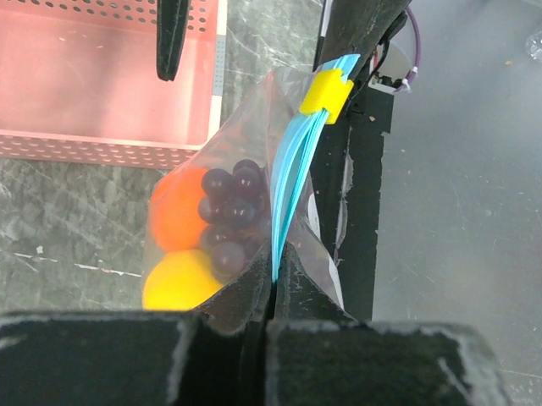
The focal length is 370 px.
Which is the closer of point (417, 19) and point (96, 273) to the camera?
point (96, 273)

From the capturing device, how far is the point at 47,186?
41.6cm

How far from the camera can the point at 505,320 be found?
0.462 metres

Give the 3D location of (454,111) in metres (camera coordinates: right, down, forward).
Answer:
(0.285, -0.143, 0.548)

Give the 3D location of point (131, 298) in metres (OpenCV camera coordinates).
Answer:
(-0.147, 0.101, 0.397)

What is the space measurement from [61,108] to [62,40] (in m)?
0.095

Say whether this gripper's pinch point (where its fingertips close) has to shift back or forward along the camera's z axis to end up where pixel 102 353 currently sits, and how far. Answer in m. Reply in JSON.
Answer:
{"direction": "back", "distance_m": 0.116}

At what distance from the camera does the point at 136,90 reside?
1.529 ft

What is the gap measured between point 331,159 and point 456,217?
7.66 inches

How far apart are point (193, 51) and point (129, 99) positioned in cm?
10.9

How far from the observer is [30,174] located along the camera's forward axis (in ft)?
1.368

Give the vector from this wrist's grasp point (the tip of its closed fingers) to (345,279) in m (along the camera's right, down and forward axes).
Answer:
(0.087, 0.075, 0.289)

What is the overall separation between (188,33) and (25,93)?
0.677 feet

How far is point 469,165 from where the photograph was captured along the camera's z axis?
20.60 inches

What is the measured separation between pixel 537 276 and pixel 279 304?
560 millimetres

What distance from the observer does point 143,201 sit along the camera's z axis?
0.429 m

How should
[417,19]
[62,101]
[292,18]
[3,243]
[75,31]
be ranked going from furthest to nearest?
1. [417,19]
2. [292,18]
3. [75,31]
4. [62,101]
5. [3,243]

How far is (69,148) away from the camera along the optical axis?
376 mm

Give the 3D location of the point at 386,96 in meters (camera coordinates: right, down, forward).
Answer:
(0.171, -0.157, 0.530)

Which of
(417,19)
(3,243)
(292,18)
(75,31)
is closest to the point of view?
(3,243)

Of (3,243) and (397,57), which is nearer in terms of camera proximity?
(3,243)

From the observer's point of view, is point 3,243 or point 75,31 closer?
point 3,243

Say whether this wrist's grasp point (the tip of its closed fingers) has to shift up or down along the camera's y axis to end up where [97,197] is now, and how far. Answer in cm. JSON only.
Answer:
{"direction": "up", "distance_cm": 2.4}

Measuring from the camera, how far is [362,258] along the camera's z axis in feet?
1.475

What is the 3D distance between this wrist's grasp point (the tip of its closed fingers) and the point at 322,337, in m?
0.117

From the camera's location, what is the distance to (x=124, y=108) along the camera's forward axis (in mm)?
456

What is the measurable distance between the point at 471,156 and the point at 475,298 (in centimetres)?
20.9
